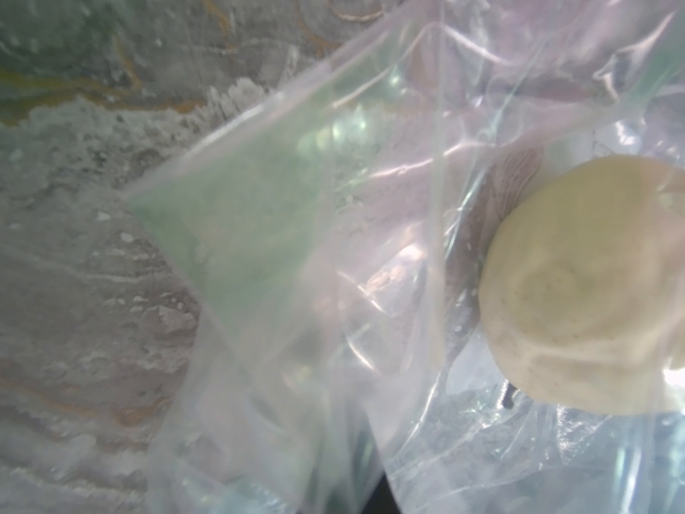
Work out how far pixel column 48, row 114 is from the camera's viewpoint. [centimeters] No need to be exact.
7

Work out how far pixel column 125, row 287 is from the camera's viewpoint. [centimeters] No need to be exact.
8

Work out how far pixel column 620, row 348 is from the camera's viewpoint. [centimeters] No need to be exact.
8

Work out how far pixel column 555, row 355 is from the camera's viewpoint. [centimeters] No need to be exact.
9

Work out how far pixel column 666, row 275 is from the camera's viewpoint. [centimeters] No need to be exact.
8

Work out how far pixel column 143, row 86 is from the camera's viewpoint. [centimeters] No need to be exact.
7

